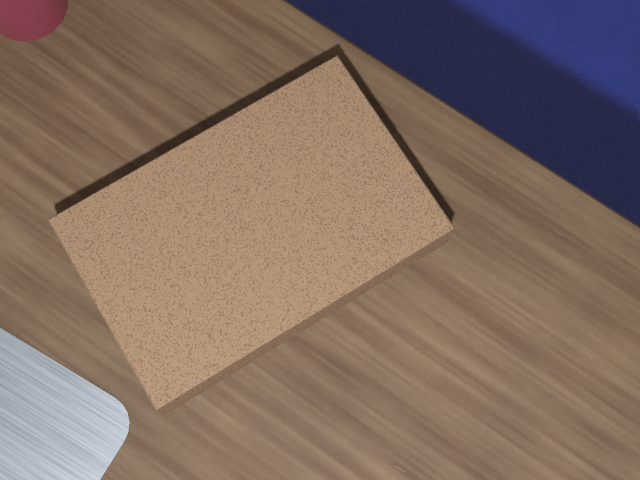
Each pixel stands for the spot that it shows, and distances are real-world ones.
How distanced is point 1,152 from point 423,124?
0.234m

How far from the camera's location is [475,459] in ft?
1.579

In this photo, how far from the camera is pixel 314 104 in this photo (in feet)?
1.638

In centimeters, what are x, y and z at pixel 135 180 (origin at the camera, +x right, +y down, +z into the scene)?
(-9.5, -3.1, 48.8)

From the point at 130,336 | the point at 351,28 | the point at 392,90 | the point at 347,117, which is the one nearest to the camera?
the point at 130,336

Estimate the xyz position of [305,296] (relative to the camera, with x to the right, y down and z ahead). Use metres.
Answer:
(-0.007, 0.028, 0.473)

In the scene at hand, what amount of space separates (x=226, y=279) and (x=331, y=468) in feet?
0.358

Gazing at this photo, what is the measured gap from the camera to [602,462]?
481 millimetres

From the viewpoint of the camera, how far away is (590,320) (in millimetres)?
500

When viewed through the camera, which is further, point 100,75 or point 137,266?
point 100,75

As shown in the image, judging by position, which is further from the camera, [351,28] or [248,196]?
[351,28]

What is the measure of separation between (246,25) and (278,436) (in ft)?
0.760

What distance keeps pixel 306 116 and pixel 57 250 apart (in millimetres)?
151

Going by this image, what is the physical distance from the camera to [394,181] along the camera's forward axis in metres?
0.488

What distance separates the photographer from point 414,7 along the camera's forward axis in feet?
4.111

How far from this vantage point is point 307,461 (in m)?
0.481

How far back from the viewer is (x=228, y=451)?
18.99 inches
